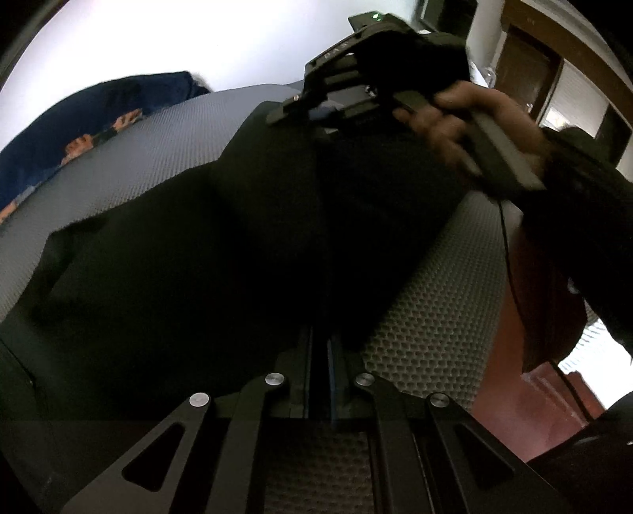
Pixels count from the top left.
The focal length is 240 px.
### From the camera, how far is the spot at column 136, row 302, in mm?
Approx. 113 millimetres.

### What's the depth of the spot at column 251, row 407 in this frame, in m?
Approx. 0.062 metres.

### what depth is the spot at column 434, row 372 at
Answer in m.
Approx. 0.131 metres.

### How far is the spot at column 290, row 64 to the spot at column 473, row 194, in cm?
Approx. 61.2 centimetres.

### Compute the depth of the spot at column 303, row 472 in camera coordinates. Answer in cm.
Approx. 9.0 centimetres.

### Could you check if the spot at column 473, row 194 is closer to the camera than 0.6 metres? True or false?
True.

